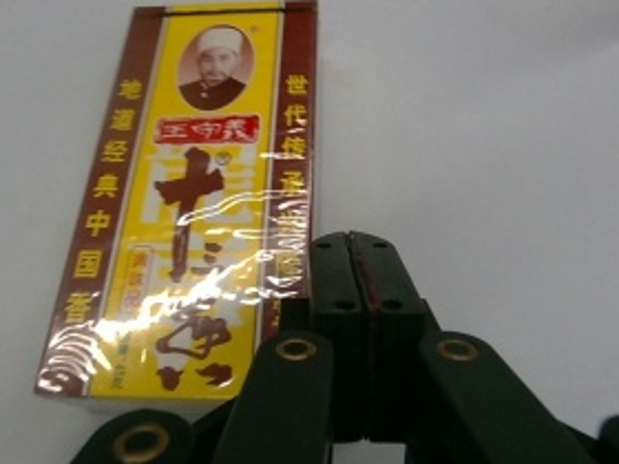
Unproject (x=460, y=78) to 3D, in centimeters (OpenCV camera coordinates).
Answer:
(5.1, -5.2, 16.3)

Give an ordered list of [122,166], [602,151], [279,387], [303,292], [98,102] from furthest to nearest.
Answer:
1. [98,102]
2. [602,151]
3. [122,166]
4. [303,292]
5. [279,387]

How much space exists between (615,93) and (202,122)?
0.132 metres

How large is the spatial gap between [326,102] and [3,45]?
129 millimetres

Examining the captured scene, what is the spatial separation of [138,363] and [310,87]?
8.5cm

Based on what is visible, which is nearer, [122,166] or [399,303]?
[399,303]

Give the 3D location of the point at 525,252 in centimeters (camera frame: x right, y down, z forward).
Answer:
(6.0, 0.6, 13.5)

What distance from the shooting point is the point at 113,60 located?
177 millimetres

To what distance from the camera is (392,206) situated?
14.3cm

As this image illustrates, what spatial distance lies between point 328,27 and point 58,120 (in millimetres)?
101

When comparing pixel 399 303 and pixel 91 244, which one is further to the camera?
pixel 91 244

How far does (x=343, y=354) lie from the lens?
0.077 metres

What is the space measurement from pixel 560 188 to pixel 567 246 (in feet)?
0.062

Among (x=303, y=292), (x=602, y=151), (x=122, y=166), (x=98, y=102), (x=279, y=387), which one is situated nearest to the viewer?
(x=279, y=387)

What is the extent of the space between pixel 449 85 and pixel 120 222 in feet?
0.373

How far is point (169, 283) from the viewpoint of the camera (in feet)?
0.364

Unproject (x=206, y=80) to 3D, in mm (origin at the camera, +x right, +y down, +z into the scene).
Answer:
(-30, -44, 139)

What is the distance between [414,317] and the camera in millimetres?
76

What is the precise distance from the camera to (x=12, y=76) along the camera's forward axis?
0.580 ft

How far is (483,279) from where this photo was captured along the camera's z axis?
0.132 metres

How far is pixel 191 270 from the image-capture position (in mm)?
112

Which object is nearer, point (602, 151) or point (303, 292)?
point (303, 292)

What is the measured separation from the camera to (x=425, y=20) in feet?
0.578
